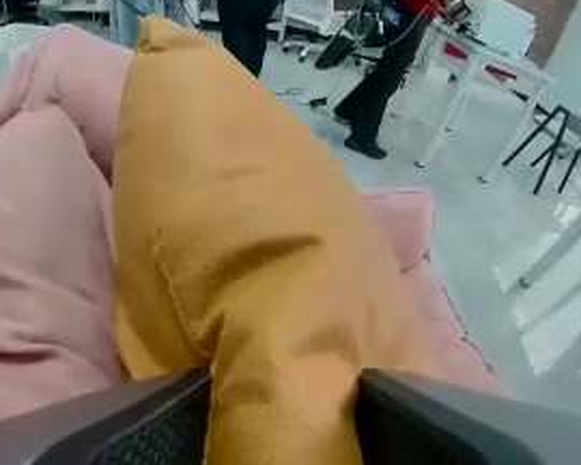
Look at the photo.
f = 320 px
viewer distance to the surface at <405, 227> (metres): 0.62
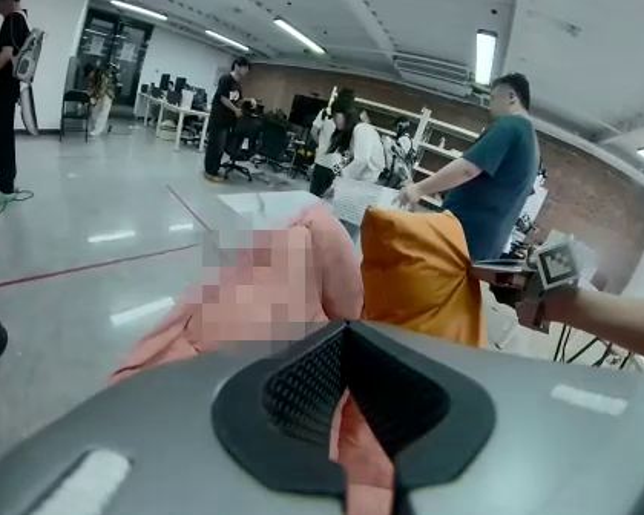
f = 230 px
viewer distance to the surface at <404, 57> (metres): 2.81
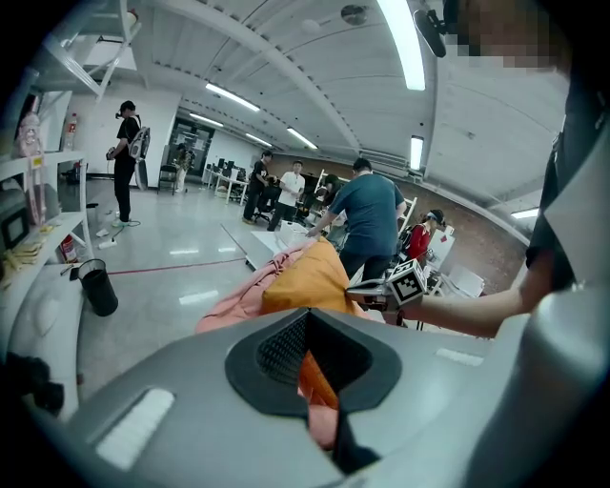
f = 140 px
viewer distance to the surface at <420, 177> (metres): 3.06
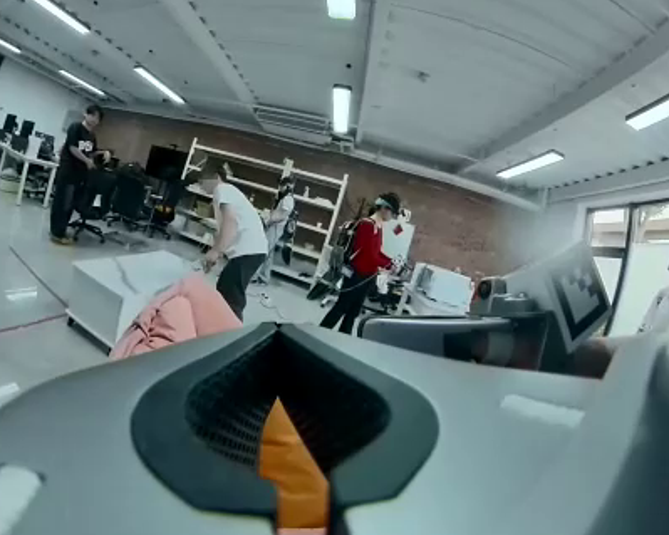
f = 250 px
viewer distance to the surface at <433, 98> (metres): 2.56
